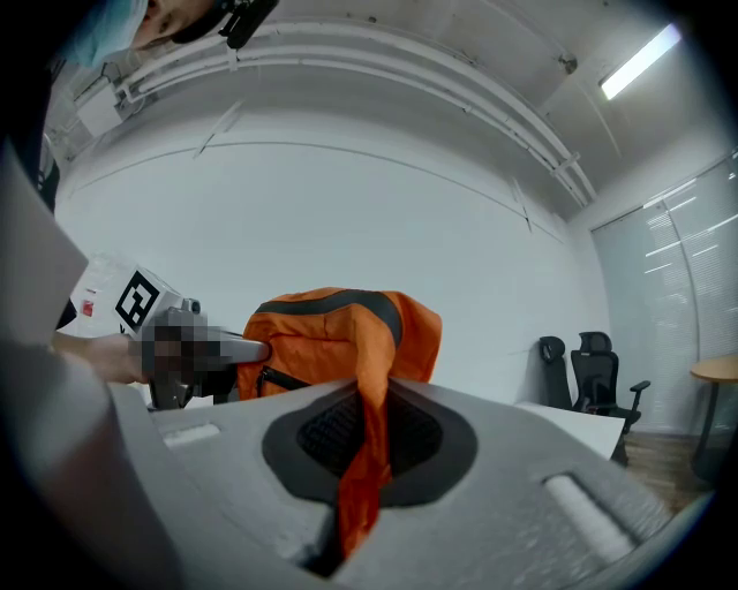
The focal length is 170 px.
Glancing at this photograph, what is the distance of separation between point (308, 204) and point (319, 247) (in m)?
0.228

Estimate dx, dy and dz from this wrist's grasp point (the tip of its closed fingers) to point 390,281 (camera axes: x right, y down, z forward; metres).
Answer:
(0.085, -0.092, 0.627)

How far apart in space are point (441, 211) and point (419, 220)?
0.601 ft

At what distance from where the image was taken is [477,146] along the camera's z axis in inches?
51.27

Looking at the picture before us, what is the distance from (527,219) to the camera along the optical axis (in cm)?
118.9

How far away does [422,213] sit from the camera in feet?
2.834

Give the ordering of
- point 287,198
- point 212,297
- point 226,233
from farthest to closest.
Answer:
point 287,198, point 226,233, point 212,297

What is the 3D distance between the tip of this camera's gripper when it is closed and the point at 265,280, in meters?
0.655

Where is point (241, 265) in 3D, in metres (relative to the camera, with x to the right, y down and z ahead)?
(-0.521, -0.101, 0.601)

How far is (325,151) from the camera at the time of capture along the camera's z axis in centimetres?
81.6

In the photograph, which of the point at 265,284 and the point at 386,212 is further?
the point at 386,212

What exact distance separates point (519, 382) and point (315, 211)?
57.86 inches

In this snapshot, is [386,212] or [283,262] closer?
[283,262]

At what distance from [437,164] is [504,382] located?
56.79 inches

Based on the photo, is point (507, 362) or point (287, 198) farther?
point (507, 362)

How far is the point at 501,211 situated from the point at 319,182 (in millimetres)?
1280

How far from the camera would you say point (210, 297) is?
543 millimetres

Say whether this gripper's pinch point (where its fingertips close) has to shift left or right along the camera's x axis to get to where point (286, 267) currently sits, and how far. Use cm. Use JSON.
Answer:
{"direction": "left", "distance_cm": 32.9}

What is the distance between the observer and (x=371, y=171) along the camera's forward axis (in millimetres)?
851

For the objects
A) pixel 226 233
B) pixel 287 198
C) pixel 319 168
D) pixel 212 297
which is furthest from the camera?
pixel 319 168

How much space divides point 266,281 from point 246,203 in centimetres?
41.0

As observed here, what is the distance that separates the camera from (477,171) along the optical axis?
3.780 feet

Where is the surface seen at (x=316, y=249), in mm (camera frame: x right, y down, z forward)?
(-227, -170, 688)

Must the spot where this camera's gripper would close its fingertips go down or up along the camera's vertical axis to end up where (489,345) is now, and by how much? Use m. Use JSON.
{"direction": "down", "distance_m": 0.232}

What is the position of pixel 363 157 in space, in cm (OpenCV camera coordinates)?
(-4.7, -77.5, 86.5)

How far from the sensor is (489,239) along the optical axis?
96.4cm

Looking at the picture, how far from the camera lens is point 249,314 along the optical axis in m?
0.573
